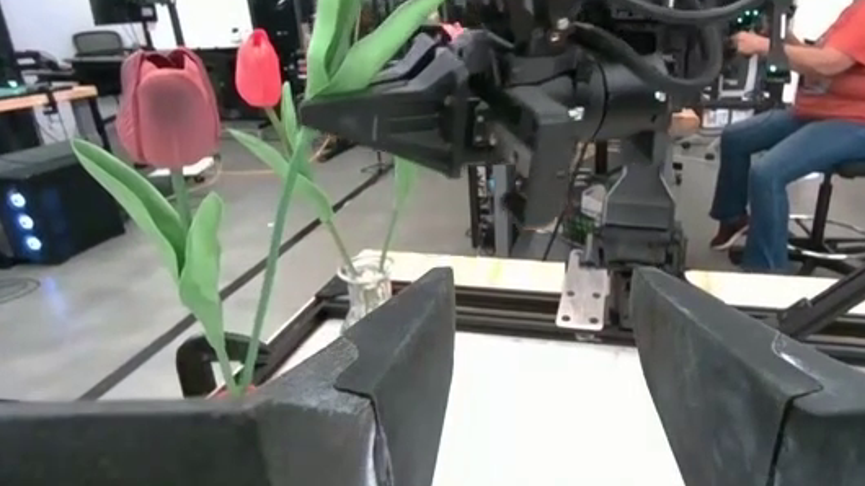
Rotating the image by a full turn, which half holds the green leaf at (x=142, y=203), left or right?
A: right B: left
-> B
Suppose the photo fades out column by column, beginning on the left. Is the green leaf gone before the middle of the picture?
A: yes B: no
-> A
